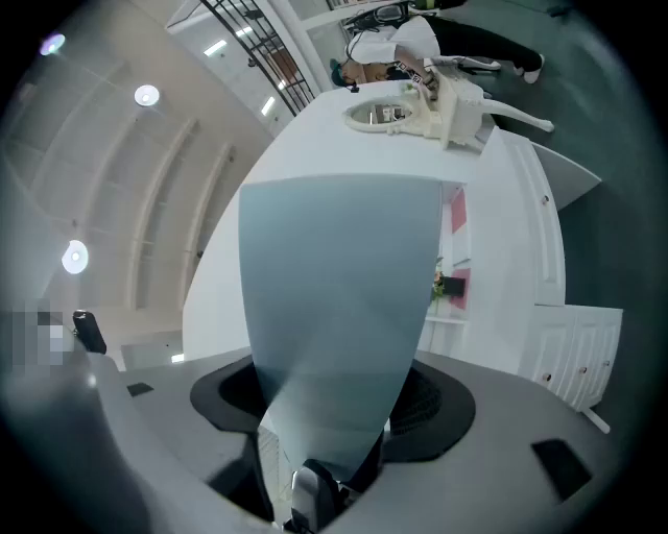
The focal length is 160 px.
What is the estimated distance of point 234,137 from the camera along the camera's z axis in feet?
12.502

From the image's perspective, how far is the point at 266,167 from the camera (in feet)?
5.105

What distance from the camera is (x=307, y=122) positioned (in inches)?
58.31

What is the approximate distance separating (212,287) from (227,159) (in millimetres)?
5022

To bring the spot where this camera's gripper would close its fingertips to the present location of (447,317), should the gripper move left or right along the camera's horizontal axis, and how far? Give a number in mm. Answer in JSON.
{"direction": "right", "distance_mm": 586}

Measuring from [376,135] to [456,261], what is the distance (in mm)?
1261

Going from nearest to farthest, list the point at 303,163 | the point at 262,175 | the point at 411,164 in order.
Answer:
1. the point at 411,164
2. the point at 303,163
3. the point at 262,175

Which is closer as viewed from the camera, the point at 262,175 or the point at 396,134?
the point at 396,134

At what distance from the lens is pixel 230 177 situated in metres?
4.312

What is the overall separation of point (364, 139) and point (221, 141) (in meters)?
5.588

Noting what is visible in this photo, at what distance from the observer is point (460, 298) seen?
689mm

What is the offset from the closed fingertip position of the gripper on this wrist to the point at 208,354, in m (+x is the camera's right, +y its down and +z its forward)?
(-1.505, 1.000, 1.377)

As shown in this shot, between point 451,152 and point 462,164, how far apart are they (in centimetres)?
13.8

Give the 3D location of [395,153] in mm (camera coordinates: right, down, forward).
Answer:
(504, -923, 1067)

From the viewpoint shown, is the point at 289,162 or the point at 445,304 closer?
the point at 445,304

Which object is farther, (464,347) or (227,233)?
(227,233)

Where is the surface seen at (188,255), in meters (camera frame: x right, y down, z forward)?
(-3.873, -0.342, 3.367)

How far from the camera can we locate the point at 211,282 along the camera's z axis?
158.1 centimetres

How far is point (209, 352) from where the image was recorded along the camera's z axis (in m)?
1.477

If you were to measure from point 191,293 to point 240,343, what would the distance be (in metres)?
1.230

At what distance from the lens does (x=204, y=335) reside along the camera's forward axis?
153.8 centimetres

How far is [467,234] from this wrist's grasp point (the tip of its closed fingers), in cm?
90.9

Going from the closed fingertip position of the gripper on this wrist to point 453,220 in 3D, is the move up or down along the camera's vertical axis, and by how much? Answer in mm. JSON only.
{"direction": "up", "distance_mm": 350}

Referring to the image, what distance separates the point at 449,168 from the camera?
903 mm

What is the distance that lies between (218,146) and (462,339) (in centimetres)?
687.4

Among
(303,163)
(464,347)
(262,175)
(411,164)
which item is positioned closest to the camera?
(464,347)

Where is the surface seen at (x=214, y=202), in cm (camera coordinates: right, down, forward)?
(-370.2, -203.6, 407.2)
